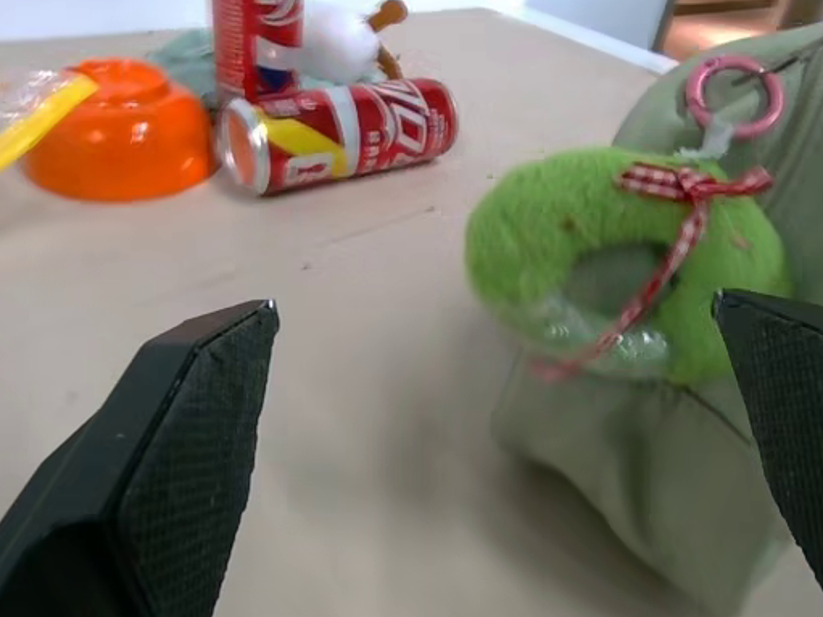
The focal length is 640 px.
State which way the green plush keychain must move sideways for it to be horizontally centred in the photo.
left
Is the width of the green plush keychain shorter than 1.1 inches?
No.
